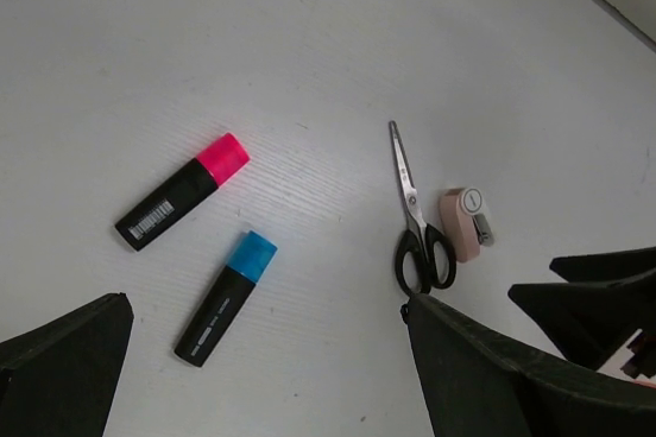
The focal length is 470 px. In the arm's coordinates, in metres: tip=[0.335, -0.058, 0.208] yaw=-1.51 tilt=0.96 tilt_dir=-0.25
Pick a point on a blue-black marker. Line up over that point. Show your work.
Blue-black marker: pixel (231, 290)
Where the gripper would land: (167, 277)
Gap right in the image ≈ 0.042 m
Gap up in the image ≈ -0.010 m
Image right, in the arm's axes = (cos(yaw), sin(yaw)) = (cos(-1.51), sin(-1.51)) = (0.061, -0.998)
Image up, in the arm's axes = (-sin(yaw), cos(yaw)) = (0.998, 0.061)
Move = gap right × image right + gap up × image up = 0.042 × (0.061, -0.998) + (-0.010) × (0.998, 0.061) = (-0.007, -0.043) m
Goal = tip + move = (0.335, -0.058) + (-0.007, -0.043) = (0.328, -0.101) m
Length of the move = √((-0.007)² + (-0.043)²) = 0.044 m
Lined up before moving (within 0.02 m)? 0.044 ≥ 0.02, so no
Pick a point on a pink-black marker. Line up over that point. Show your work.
Pink-black marker: pixel (183, 191)
Where the gripper would land: (167, 277)
Gap right in the image ≈ 0.009 m
Gap up in the image ≈ 0.059 m
Image right, in the arm's axes = (cos(yaw), sin(yaw)) = (cos(-1.51), sin(-1.51)) = (0.061, -0.998)
Image up, in the arm's axes = (-sin(yaw), cos(yaw)) = (0.998, 0.061)
Move = gap right × image right + gap up × image up = 0.009 × (0.061, -0.998) + 0.059 × (0.998, 0.061) = (0.059, -0.005) m
Goal = tip + move = (0.335, -0.058) + (0.059, -0.005) = (0.394, -0.063) m
Length of the move = √(0.059² + (-0.005)²) = 0.059 m
Lined up before moving (within 0.02 m)? 0.059 ≥ 0.02, so no
